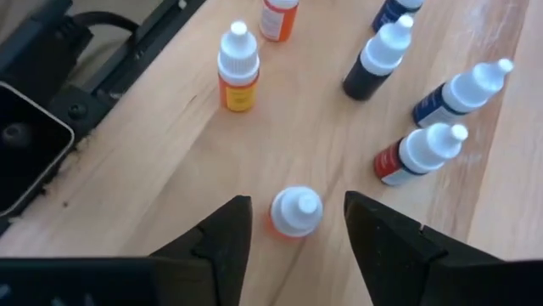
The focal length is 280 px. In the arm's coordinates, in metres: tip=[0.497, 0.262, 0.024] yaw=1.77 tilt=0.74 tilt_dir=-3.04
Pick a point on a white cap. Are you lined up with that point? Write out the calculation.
White cap: at (297, 205)
Spot straight below the gripper: (299, 201)
Error right in the image ~ -0.004 m
Error up in the image ~ -0.006 m
Image right, in the arm's axes = (cos(yaw), sin(yaw)) = (cos(1.77), sin(1.77)) = (-0.198, 0.980)
Image up, in the arm's axes = (-sin(yaw), cos(yaw)) = (-0.980, -0.198)
Move = error right * image right + error up * image up = -0.004 * (-0.198, 0.980) + (-0.006) * (-0.980, -0.198) = (0.007, -0.003) m
Target = tip + move = (0.497, 0.262) + (0.007, -0.003) = (0.504, 0.259) m
Distance to move = sqrt(0.007**2 + (-0.003)**2) = 0.008 m
Lined up (within 0.02 m)? 0.008 < 0.02, so yes
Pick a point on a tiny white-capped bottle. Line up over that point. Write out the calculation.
Tiny white-capped bottle: at (238, 60)
Spot straight below the gripper: (299, 201)
Error right in the image ~ -0.025 m
Error up in the image ~ 0.051 m
Image right, in the arm's axes = (cos(yaw), sin(yaw)) = (cos(1.77), sin(1.77)) = (-0.198, 0.980)
Image up, in the arm's axes = (-sin(yaw), cos(yaw)) = (-0.980, -0.198)
Move = error right * image right + error up * image up = -0.025 * (-0.198, 0.980) + 0.051 * (-0.980, -0.198) = (-0.045, -0.035) m
Target = tip + move = (0.497, 0.262) + (-0.045, -0.035) = (0.452, 0.227) m
Distance to move = sqrt((-0.045)**2 + (-0.035)**2) = 0.057 m
Lined up before moving (within 0.02 m)? 0.057 >= 0.02, so no
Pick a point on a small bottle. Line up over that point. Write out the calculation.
Small bottle: at (462, 94)
Spot straight below the gripper: (299, 201)
Error right in the image ~ 0.074 m
Error up in the image ~ 0.046 m
Image right, in the arm's axes = (cos(yaw), sin(yaw)) = (cos(1.77), sin(1.77)) = (-0.198, 0.980)
Image up, in the arm's axes = (-sin(yaw), cos(yaw)) = (-0.980, -0.198)
Move = error right * image right + error up * image up = 0.074 * (-0.198, 0.980) + 0.046 * (-0.980, -0.198) = (-0.060, 0.063) m
Target = tip + move = (0.497, 0.262) + (-0.060, 0.063) = (0.437, 0.325) m
Distance to move = sqrt((-0.060)**2 + 0.063**2) = 0.087 m
Lined up before moving (within 0.02 m)? 0.087 >= 0.02, so no
